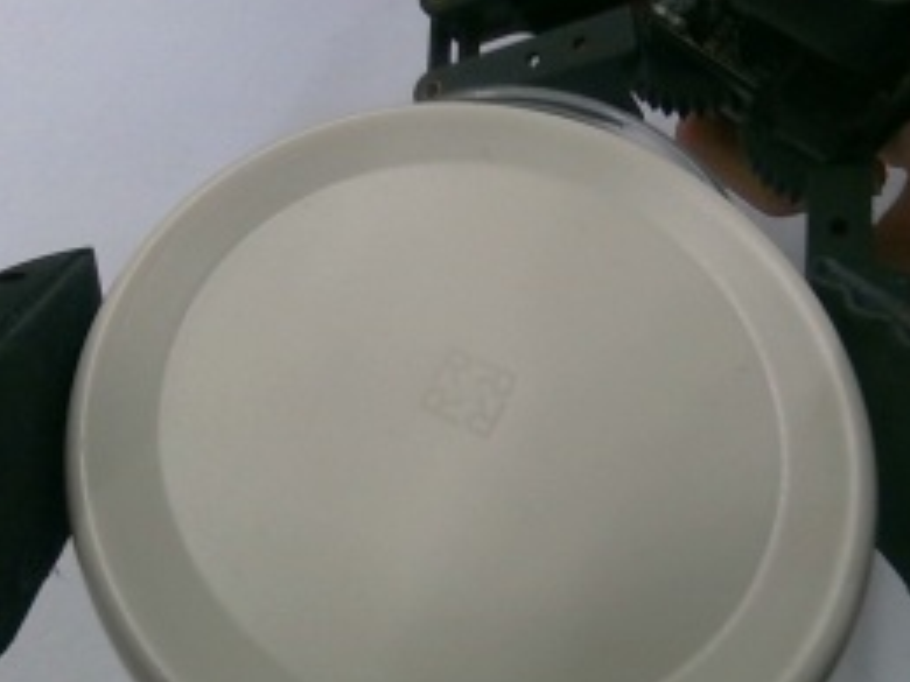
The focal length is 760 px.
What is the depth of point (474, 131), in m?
0.083
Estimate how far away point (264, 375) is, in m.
0.075
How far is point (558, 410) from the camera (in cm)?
7.3
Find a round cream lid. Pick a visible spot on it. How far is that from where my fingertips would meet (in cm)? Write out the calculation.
Where the fingertips would meet: pixel (436, 327), depth ≈ 10.8 cm
Round cream lid: pixel (474, 428), depth ≈ 7.3 cm
Ahead = object depth - fingertip depth = 7.3 - 10.8 = -3.5 cm
Right of the fingertips ≈ 0.2 cm
Down from the fingertips ≈ 1.1 cm
Total distance = sqrt(ahead^2 + right^2 + down^2) = sqrt((-3.5)^2 + 0.2^2 + 1.1^2) = 3.7 cm
